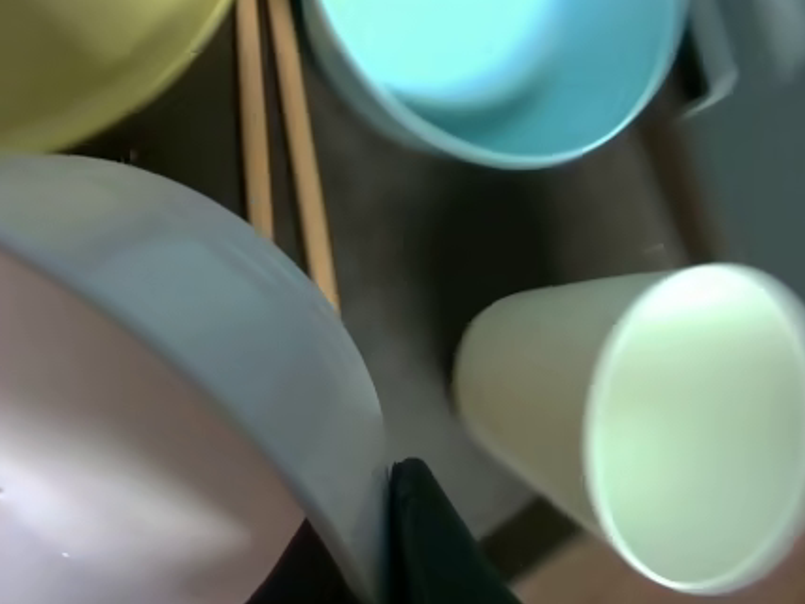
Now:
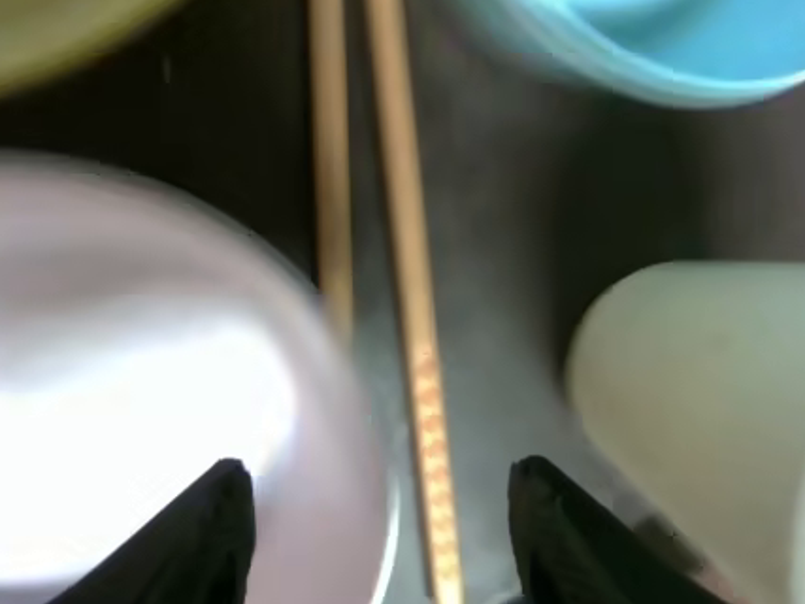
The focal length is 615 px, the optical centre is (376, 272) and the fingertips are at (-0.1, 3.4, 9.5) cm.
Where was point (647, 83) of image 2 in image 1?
[474, 158]
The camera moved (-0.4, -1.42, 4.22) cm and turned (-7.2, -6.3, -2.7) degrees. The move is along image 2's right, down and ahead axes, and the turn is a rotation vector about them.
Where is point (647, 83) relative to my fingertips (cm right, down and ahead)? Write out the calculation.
In image 1: (474, 158)
Lens distortion: small
With the camera's turn undone = (474, 158) rotated by (7.2, 6.3, 2.7) degrees = (557, 78)
Parallax in x = 557 - 647 = -90 px
Pixels from centre = 557 - 376 = 181 px
Depth = (focal length * move right - pixels from centre * move ahead) / parallax = (615 * (-0.4) - 181 * 4.22) / (-90) = (-246 - 763.82) / (-90) = -1009.82 / (-90) = 11.2 cm
Right of the camera = (x - centre x) * depth / focal length = (647 - 376) * 11.2 / 615 = 4.9 cm
Down from the camera = (y - centre y) * depth / focal length = (83 - 272) * 11.2 / 615 = -3.4 cm
From the fingertips = (right, down, depth) - fingertips = (4.9, -3.4, 11.2) - (-0.1, 3.4, 9.5) = (5.0, -6.8, 1.7) cm
Between the fingers? no
